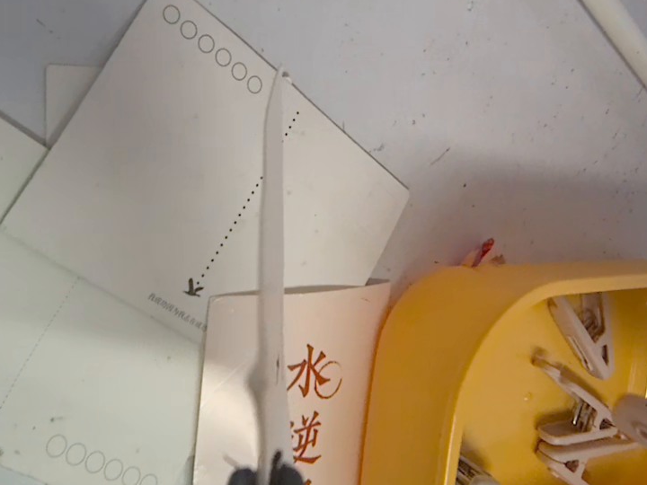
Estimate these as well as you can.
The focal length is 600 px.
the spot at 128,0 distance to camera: 0.198 metres
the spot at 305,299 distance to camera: 0.258 metres
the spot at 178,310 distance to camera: 0.230 metres
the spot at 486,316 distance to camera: 0.238 metres
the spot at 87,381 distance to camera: 0.218 metres
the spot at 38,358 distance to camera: 0.207 metres
